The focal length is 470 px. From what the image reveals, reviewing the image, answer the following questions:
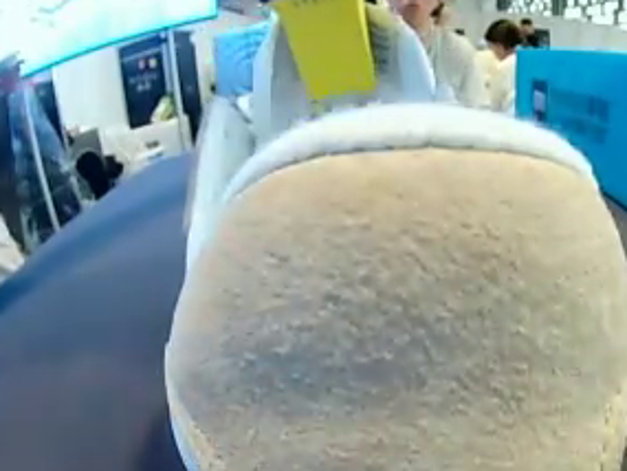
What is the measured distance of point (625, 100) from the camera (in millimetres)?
325

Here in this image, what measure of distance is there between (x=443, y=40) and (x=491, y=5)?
17.076ft

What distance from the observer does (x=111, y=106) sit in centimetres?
480.2

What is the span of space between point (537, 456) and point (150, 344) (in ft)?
0.773

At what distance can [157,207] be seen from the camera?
540 mm

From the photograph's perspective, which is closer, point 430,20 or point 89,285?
point 89,285

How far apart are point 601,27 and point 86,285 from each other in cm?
609.4

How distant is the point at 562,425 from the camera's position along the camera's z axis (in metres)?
0.050

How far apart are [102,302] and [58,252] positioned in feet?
0.720

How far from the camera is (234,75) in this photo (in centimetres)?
312.1

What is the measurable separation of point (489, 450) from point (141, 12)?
1.970 meters

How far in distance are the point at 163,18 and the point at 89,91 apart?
3343mm

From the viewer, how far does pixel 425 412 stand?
51 millimetres

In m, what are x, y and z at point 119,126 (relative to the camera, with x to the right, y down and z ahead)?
(-2.253, -1.355, 4.962)

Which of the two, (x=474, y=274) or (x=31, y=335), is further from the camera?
(x=31, y=335)

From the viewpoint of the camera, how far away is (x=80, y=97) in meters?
4.259

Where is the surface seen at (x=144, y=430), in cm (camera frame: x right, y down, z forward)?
(-7.9, 7.9, 18.2)

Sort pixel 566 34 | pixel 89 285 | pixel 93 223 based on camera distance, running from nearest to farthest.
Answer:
pixel 89 285 → pixel 93 223 → pixel 566 34

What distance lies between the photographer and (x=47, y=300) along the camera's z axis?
1.164 ft

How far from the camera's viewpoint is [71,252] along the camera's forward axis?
1.529 feet

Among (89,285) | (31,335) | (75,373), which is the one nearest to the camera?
(75,373)

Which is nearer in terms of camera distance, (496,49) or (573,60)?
(573,60)

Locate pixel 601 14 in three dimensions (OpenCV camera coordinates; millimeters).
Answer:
(3417, -3238, 4811)
